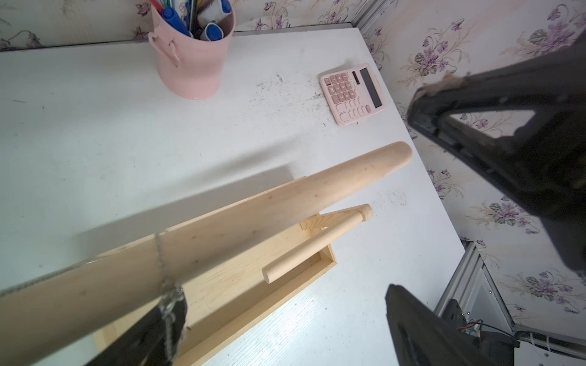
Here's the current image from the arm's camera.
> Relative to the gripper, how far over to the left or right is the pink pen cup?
12cm to the left.
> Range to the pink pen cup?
Approx. 25cm.
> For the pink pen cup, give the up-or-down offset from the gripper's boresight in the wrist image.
10cm up.
